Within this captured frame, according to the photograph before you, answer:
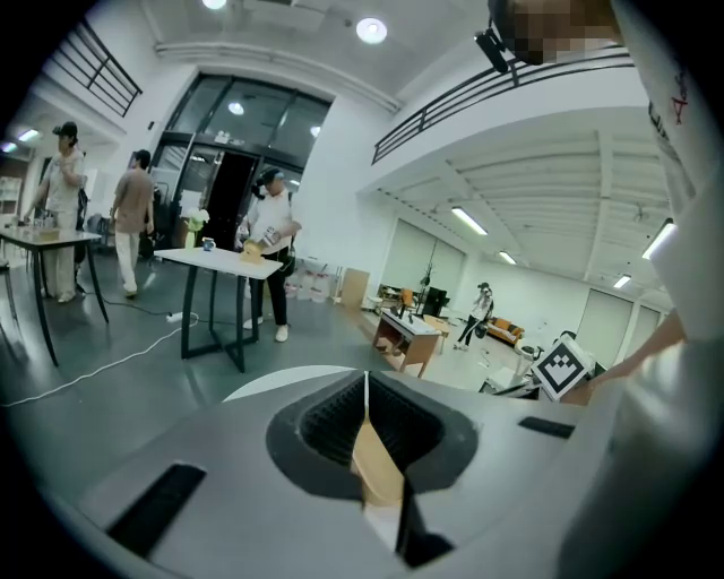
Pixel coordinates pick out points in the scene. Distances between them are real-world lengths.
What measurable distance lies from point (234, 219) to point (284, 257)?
240.9 centimetres

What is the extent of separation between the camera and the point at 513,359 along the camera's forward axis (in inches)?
134.87

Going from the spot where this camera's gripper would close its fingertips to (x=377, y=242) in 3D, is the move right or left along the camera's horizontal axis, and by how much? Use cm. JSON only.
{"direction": "right", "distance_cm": 29.9}

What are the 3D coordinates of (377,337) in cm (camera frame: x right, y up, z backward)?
(15.7, -61.5, -202.7)

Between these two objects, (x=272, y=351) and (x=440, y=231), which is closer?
(x=272, y=351)

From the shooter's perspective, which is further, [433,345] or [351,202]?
[351,202]

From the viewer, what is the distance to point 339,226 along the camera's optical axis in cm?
346.7

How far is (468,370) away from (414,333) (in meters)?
1.832

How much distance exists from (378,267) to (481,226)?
8.002 ft

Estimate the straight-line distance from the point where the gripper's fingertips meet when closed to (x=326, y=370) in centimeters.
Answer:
35.8

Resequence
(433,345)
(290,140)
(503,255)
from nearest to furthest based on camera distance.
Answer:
(433,345), (290,140), (503,255)

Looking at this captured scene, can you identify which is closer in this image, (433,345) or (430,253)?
(433,345)

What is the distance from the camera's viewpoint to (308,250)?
3279mm

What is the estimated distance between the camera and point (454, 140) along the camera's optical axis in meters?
1.276

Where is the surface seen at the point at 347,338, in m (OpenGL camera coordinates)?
(-0.202, -0.631, -2.031)

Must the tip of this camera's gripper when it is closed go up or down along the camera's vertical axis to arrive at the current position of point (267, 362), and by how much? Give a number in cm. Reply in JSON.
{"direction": "down", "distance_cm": 54.2}

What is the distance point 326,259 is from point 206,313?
2.409 m

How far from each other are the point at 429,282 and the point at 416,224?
167.9 cm

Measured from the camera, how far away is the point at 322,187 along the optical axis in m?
3.097

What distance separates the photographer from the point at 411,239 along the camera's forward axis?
444.4 centimetres

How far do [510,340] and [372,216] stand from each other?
5660 millimetres

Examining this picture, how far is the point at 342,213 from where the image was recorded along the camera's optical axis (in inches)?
134.19

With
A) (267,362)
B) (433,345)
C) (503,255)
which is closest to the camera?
(267,362)

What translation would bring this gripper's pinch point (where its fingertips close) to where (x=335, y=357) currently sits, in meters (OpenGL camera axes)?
(-0.288, -0.633, -1.460)

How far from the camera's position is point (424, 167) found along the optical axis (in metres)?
1.909

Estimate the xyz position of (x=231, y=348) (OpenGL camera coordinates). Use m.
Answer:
(-1.043, -0.485, -1.098)

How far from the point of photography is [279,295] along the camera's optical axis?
1573 mm
